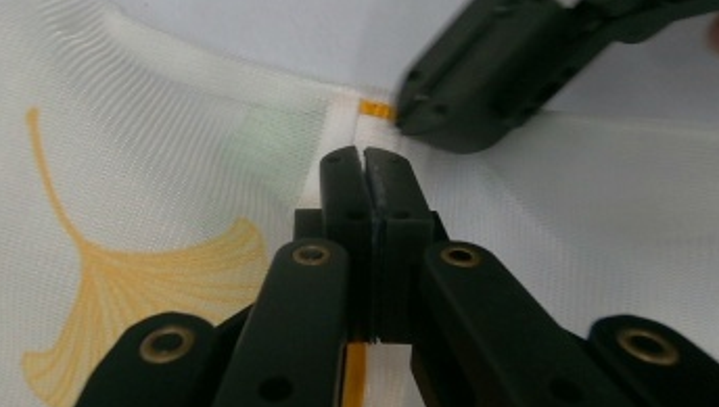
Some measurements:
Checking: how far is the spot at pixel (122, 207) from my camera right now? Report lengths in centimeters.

~11.0 centimeters

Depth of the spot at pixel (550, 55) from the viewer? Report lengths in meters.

~0.090 meters

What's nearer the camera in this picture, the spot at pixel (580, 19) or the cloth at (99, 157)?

the spot at pixel (580, 19)

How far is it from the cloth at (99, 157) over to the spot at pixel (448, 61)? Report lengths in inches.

~3.5 inches

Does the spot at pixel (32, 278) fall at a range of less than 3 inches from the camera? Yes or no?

no

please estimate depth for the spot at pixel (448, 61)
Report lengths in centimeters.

~9.4 centimeters

